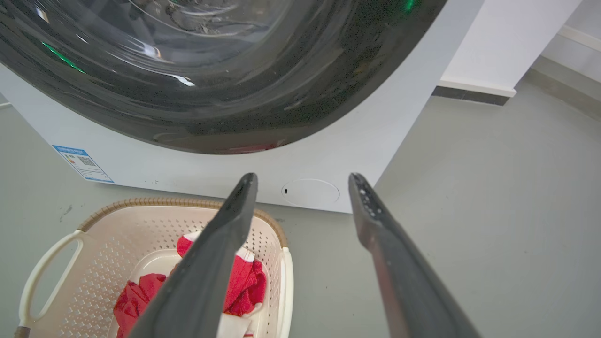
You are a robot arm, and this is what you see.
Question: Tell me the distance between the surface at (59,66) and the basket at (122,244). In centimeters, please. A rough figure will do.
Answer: 28 cm

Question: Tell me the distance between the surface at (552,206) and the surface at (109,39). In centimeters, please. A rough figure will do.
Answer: 98 cm

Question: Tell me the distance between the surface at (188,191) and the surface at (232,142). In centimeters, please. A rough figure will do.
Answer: 26 cm

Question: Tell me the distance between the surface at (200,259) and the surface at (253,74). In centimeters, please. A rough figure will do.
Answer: 21 cm

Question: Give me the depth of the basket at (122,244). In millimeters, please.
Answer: 380 mm

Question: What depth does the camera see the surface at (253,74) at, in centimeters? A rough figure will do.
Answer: 24 cm

